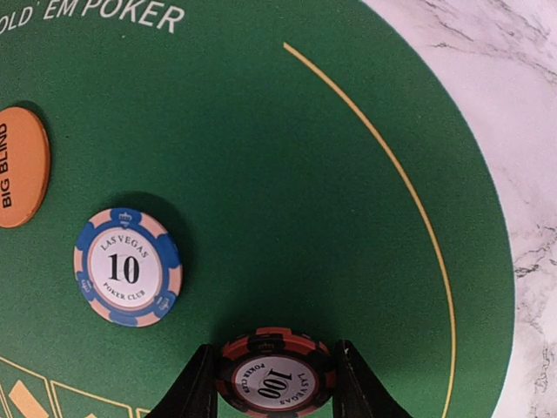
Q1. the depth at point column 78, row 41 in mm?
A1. ~89mm.

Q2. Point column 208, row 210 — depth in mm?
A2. ~93mm.

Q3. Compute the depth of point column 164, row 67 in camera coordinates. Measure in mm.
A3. ~91mm.

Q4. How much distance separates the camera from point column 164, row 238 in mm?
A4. ~87mm.

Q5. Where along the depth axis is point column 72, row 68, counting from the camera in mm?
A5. ~89mm.

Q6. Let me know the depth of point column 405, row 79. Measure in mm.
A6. ~93mm.

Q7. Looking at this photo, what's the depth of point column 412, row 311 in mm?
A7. ~97mm.

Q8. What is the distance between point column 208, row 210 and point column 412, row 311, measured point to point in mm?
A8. ~80mm.

